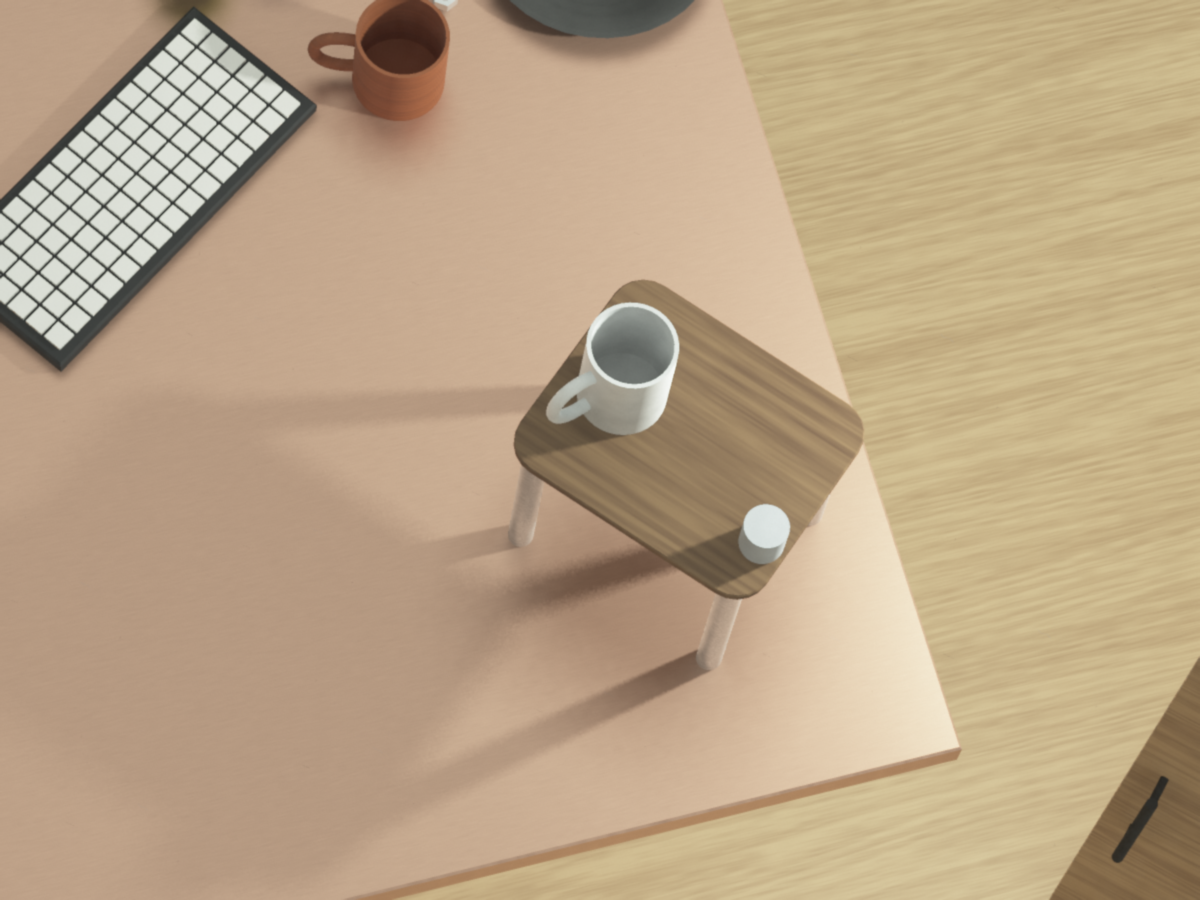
[request] Tell me the distance from the viewpoint to pixel x=537, y=465.
1. 2.41 m 2. 3.47 m 3. 5.00 m 4. 7.20 m
[reply] 2
[request] Guess how far the keyboard at pixel x=137, y=183 is from the lens.
1. 3.71 m 2. 7.77 m 3. 34.02 m 4. 16.26 m
[reply] 1
[request] Can you estimate how far the keyboard at pixel x=137, y=183 is from the mug at pixel x=622, y=371?
1. 0.84 m 2. 0.46 m 3. 1.54 m
[reply] 2
[request] What's the distance from my viewpoint to the cylinder at pixel x=764, y=534?
1. 2.38 m 2. 3.43 m
[reply] 2
[request] what depth is pixel x=520, y=803 at
1. 2.04 m 2. 1.17 m 3. 3.57 m 4. 6.25 m
[reply] 3
[request] What's the camera's distance to the mug at pixel x=622, y=371?
1. 5.68 m 2. 9.21 m 3. 3.50 m
[reply] 3
[request] Looking at this photo, what's the depth of pixel x=180, y=21?
1. 5.71 m 2. 3.77 m
[reply] 2
[request] Tell me how far it is between the cylinder at pixel x=764, y=534 and pixel x=149, y=150.
1. 0.08 m 2. 0.63 m 3. 0.16 m 4. 0.31 m
[reply] 2
